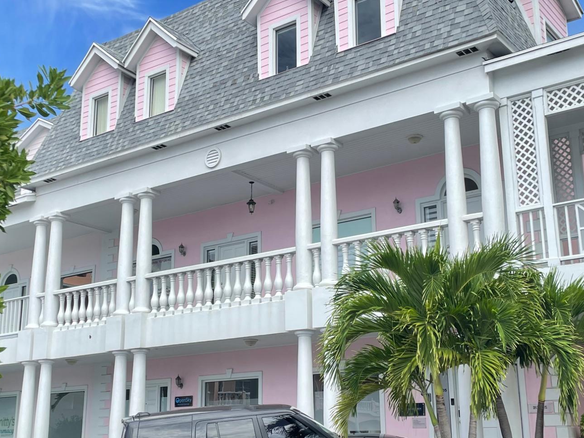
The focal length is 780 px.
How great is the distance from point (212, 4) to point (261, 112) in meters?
6.10

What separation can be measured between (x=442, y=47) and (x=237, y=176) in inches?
221

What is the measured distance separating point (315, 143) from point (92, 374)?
33.1 ft

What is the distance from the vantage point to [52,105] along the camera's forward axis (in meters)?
4.66

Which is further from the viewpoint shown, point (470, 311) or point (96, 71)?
point (96, 71)

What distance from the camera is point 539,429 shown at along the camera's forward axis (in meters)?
10.2

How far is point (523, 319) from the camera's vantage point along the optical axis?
919 centimetres

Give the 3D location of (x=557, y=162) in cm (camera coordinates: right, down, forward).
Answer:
(480, -101, 1429)

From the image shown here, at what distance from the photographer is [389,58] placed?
1351cm

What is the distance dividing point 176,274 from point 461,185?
22.1 ft

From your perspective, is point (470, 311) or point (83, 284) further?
point (83, 284)

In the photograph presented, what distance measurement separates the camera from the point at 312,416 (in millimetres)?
13210

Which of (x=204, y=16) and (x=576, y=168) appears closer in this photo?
(x=576, y=168)

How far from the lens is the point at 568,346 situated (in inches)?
354

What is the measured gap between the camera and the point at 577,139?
14.0m

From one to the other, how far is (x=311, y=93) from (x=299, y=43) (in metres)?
1.76

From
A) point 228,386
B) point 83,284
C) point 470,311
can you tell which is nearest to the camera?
point 470,311

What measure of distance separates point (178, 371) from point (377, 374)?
10267 mm

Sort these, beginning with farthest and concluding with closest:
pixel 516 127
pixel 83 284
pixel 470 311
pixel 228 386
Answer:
1. pixel 83 284
2. pixel 228 386
3. pixel 516 127
4. pixel 470 311

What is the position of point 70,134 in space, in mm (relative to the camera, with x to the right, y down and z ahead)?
(-5681, -2158, 19969)

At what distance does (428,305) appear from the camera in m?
8.88

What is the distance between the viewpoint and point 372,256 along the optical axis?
9.67 m

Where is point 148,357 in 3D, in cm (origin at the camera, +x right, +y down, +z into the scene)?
(-354, 342, 1918)
